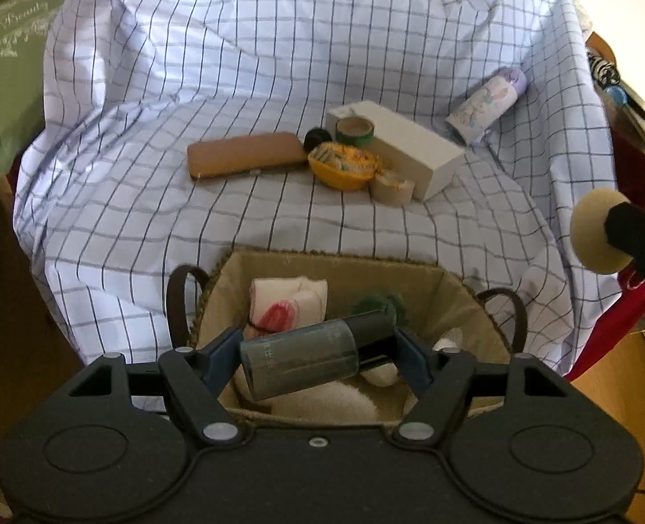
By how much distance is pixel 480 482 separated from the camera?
43mm

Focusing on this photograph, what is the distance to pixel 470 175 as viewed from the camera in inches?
18.19

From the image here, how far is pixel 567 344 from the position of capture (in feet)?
1.23

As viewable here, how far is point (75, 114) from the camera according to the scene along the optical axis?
0.32m

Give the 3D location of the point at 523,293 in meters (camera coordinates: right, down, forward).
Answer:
(0.228, 0.037, 0.326)

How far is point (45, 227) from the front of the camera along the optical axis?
308 mm

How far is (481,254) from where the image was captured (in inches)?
13.58

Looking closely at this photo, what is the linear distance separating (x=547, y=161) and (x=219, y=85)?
0.58 m

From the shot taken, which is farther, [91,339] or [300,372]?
[91,339]

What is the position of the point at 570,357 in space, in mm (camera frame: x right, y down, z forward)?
(360, 140, 367)

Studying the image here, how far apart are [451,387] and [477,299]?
0.778 feet

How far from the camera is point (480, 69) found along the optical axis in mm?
494

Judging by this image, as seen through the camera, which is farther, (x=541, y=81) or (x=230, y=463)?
(x=541, y=81)

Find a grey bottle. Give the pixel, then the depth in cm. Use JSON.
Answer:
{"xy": [305, 358], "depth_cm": 12.3}

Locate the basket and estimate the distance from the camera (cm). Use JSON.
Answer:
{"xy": [335, 267], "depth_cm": 31.1}

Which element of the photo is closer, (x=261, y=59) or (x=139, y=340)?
(x=139, y=340)

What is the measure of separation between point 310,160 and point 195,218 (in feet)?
0.48

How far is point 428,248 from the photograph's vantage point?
1.093 ft

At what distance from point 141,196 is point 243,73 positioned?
12.87 inches
